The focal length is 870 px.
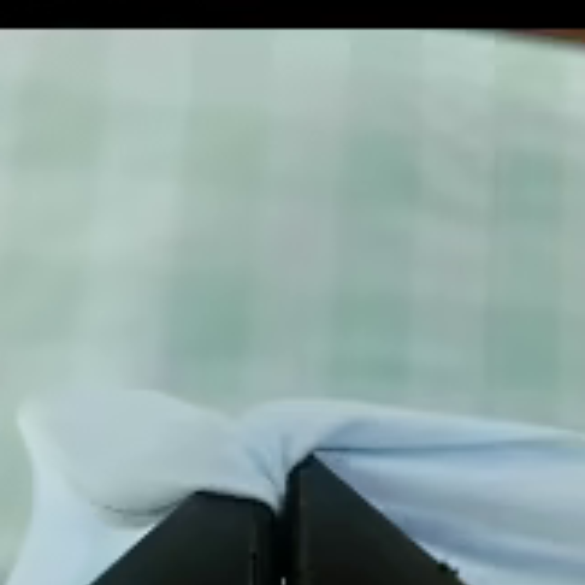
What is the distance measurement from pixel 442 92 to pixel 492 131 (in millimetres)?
33

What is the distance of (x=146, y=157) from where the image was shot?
0.41 m

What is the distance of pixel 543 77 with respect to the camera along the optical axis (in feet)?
1.50

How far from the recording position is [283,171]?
0.42 meters

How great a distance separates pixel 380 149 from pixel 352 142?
0.049 feet

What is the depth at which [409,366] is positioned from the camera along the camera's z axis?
0.41 metres

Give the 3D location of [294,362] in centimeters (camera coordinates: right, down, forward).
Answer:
(0.1, 3.4, 41.2)

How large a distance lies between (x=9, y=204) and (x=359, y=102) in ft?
0.58

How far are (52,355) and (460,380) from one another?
0.628ft

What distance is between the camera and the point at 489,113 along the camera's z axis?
449mm

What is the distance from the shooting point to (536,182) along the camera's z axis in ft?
1.46

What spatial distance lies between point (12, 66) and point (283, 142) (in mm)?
131

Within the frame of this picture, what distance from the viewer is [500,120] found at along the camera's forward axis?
449 mm

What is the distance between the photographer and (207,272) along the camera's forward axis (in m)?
0.41

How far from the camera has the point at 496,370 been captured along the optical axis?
0.43m

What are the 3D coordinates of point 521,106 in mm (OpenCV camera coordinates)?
(118, -96, 452)

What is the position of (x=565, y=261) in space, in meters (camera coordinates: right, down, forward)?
(0.139, -0.016, 0.445)

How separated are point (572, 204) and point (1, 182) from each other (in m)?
0.28
